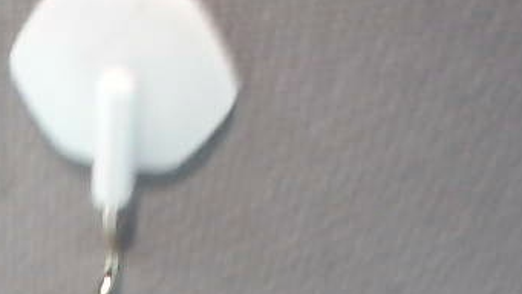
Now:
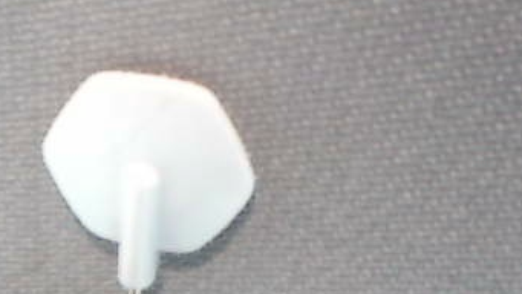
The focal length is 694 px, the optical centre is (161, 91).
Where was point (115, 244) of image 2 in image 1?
[88, 166]
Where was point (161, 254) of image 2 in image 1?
[137, 175]
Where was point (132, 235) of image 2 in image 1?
[108, 152]
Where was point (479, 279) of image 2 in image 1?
[465, 193]
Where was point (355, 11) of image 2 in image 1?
out of view
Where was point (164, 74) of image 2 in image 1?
out of view
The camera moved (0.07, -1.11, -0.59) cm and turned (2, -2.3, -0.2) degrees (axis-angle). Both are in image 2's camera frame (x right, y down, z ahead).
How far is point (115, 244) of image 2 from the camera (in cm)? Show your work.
Same point in image 1: (88, 166)
Lens distortion: small
Without the rotation = (88, 166) rotated by (-2, 2.3, 0.2) degrees = (116, 190)
Shift in y = 190 - 244 = -54 px
Pixels from centre = 190 - 91 = 99 px
Depth = (focal length * move down - pixels from centre * move ahead) / shift = (694 * (-1.11) - 99 * (-0.59)) / (-54) = (-770.34 - (-58.41)) / (-54) = -711.93 / (-54) = 13.2 cm
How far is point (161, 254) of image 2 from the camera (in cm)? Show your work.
Same point in image 1: (137, 175)
Lens distortion: small
Without the rotation = (137, 175) rotated by (-2, 2.3, 0.2) degrees = (164, 200)
Shift in y = 200 - 254 = -54 px
Pixels from centre = 200 - 91 = 109 px
Depth = (focal length * move down - pixels from centre * move ahead) / shift = (694 * (-1.11) - 109 * (-0.59)) / (-54) = (-770.34 - (-64.31)) / (-54) = -706.03 / (-54) = 13.1 cm
